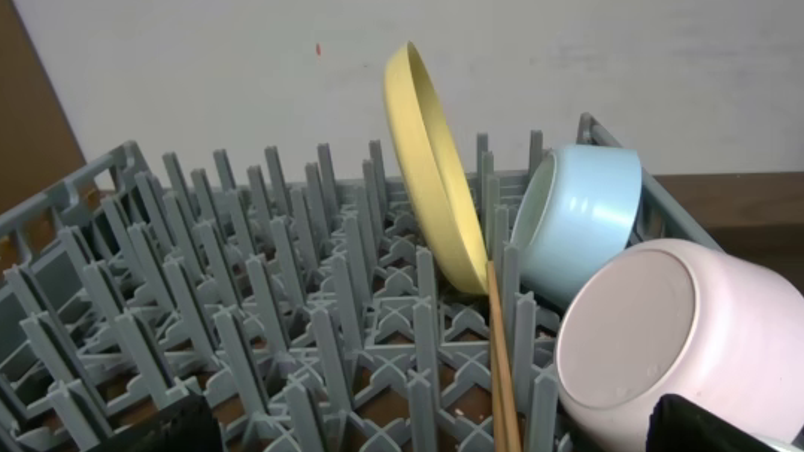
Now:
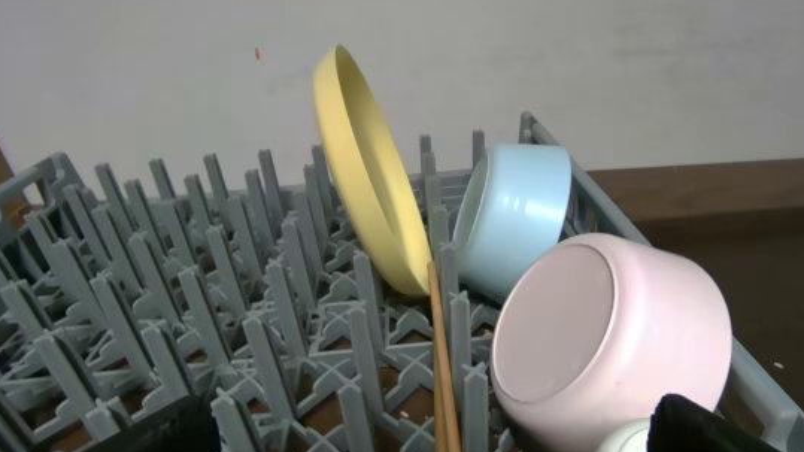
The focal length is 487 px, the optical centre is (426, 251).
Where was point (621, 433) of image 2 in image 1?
hidden
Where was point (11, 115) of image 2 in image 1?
[87, 105]
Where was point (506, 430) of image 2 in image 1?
[566, 435]
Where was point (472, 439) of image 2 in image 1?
[536, 441]
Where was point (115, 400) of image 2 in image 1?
[192, 379]
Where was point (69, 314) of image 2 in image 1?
[136, 295]
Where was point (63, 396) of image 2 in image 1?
[134, 372]
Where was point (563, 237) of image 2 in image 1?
[632, 242]
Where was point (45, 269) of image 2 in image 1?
[114, 251]
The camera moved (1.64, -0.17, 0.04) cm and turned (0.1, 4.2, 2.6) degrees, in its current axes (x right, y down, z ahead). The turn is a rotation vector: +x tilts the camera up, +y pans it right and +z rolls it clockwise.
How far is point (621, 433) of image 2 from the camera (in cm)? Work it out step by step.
Match in image 1: hidden, so can't triangulate
Depth ≈ 16.2 cm
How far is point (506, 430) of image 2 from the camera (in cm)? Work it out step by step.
Match in image 1: (566, 435)
Lens distortion: small
Without the rotation = (566, 435) rotated by (-0.1, -4.2, -2.6) degrees = (536, 427)
Parallax in x = 536 - 506 = 30 px
Pixels from centre = 536 - 426 = 110 px
Depth = (focal length × move right - pixels from centre × move ahead) / parallax = (487 × 1.64 - 110 × 0.04) / 30 = (798.68 - 4.4) / 30 = 794.28 / 30 = 26.5 cm
